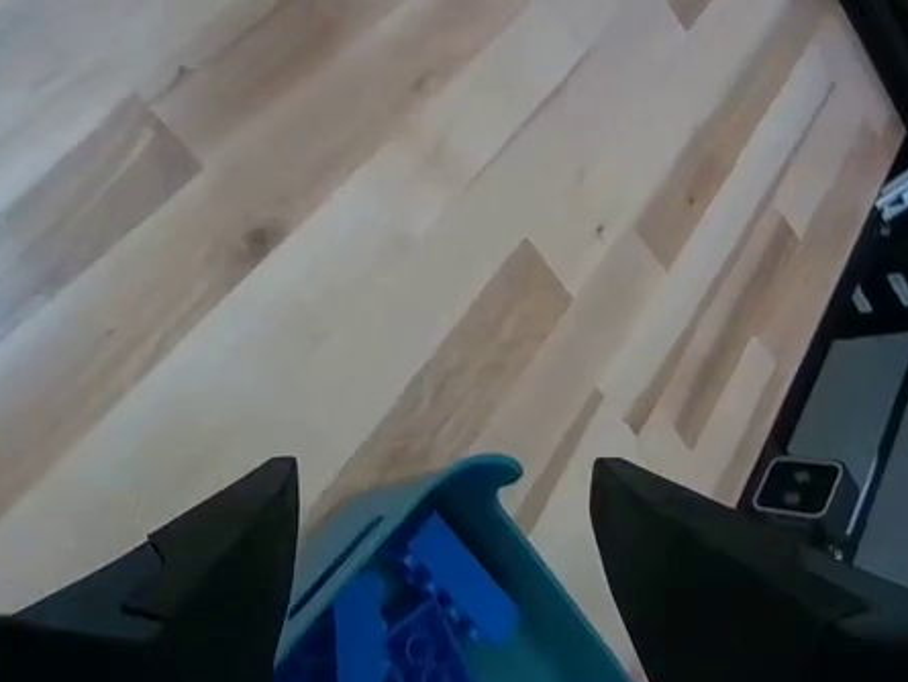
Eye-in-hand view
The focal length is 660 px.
Prompt: Can you estimate how wide the blue block near column 445, row 570 actually is? Tell me briefly.
Response: Just about 23 millimeters.

